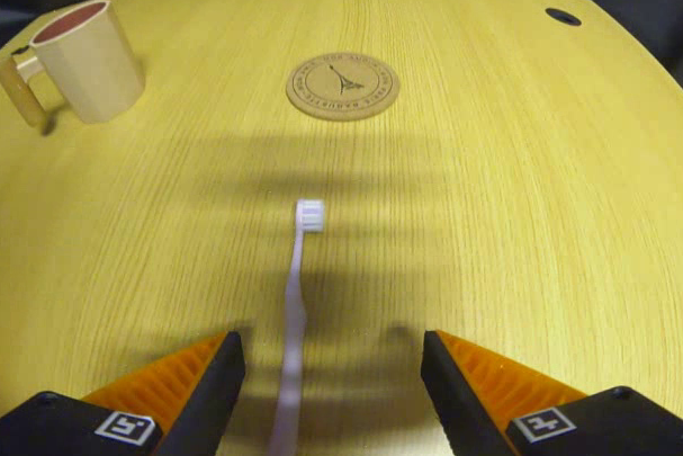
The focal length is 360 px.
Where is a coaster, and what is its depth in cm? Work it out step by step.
Location: (342, 85)
Opposite edges: (287, 86), (398, 86)
Span in the image = 398 - 287 = 111 px
Actual span ≈ 9.0 cm
Distance = focal length × actual span / span in the image = 360 × 9.0 / 111 = 29.2 cm
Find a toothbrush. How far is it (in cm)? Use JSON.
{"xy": [294, 331], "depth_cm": 17.5}
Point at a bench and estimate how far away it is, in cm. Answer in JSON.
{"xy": [554, 220], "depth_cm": 20.1}
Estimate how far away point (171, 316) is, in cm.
18.1
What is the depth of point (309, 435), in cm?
14.0
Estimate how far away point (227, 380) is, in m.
0.120
